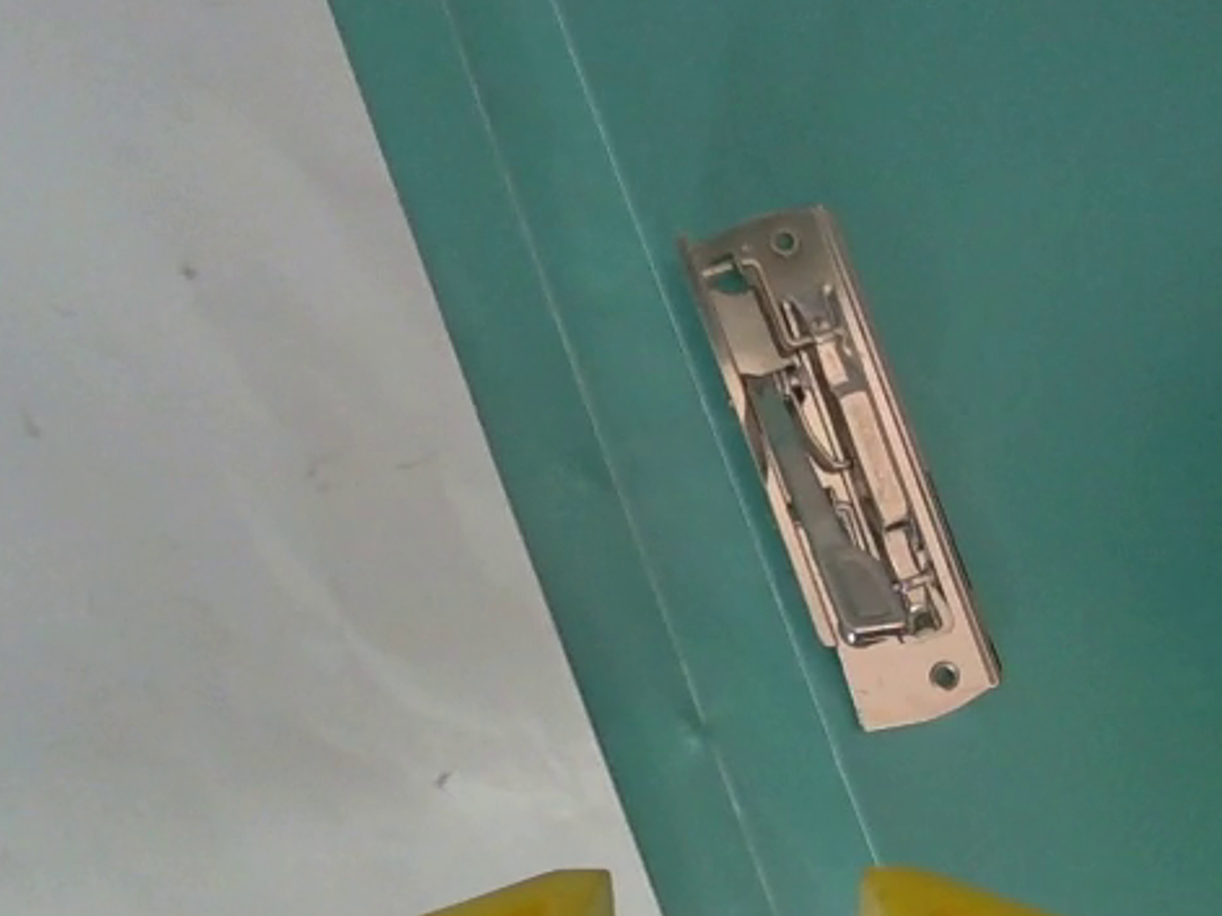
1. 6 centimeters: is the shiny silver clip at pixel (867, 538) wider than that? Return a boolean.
False
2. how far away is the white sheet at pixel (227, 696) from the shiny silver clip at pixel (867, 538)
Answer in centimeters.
11.6 centimeters
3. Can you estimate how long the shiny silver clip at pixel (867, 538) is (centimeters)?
10.0 centimeters
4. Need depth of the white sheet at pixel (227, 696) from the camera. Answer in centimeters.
17.2 centimeters
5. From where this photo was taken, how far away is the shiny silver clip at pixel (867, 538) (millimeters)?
191 millimeters
